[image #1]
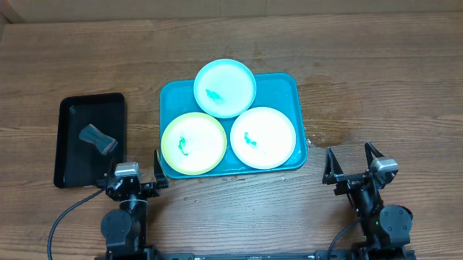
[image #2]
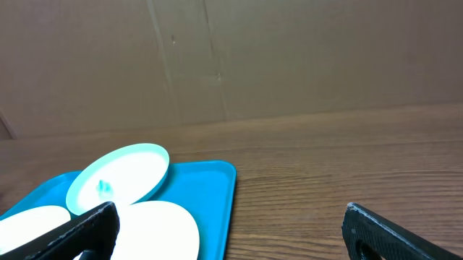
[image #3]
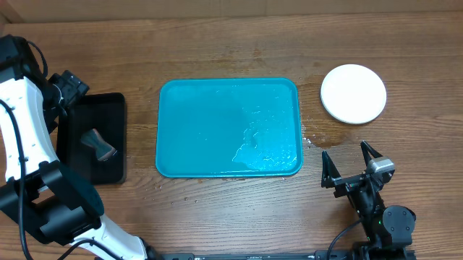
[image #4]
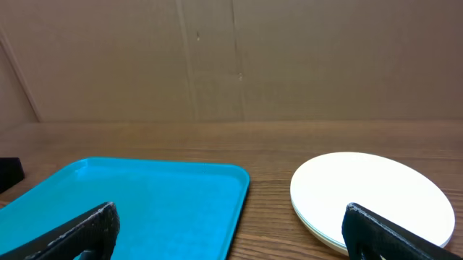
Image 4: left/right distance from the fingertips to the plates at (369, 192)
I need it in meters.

Right 0.200 m.

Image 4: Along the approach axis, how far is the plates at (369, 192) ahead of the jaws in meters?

Approx. 0.196 m.

